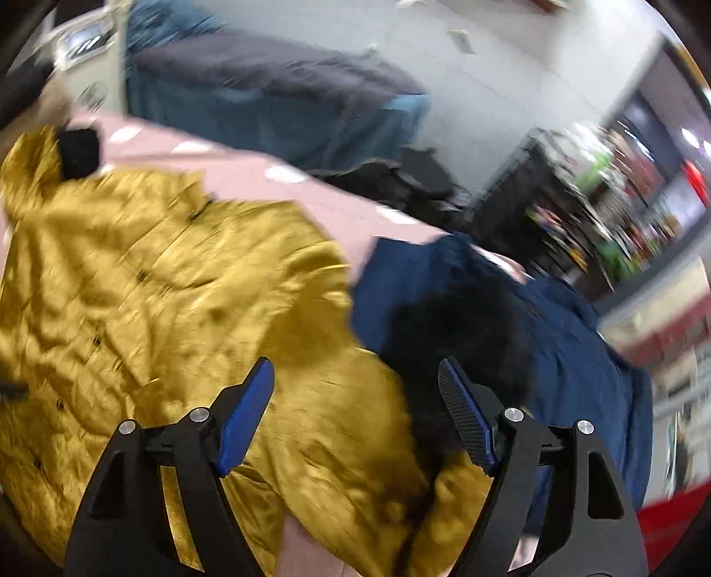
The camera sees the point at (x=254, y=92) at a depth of 72.0 cm.
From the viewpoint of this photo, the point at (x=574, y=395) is 23.5 cm away.
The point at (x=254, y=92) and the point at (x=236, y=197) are 68.8 cm apart.
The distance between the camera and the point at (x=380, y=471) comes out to 16.2 cm.
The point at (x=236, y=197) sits 34.8 cm from the camera.
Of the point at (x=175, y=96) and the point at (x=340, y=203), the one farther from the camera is the point at (x=175, y=96).
